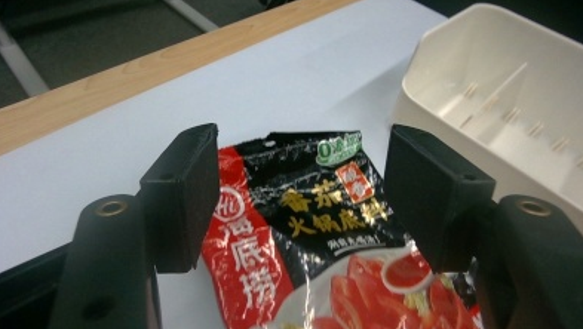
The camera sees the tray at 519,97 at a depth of 334 millimeters.
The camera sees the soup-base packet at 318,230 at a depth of 212 millimeters.
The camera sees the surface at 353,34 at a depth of 430 millimeters.
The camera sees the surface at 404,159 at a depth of 100 millimeters.
